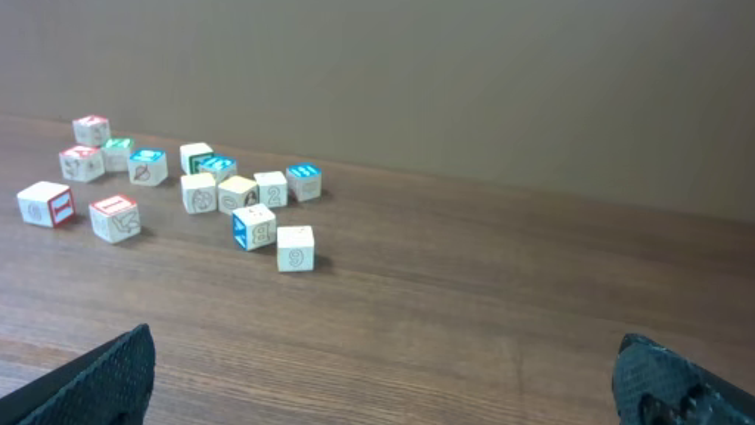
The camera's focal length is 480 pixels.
Which side of the fingers is the cubes on, and how far over? Give it in inches. Answer in JSON. Positive means right.

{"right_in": -7.5}

how far ahead along the gripper direction is the cubes
Give it in inches. Answer in JSON.

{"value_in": 14.2}

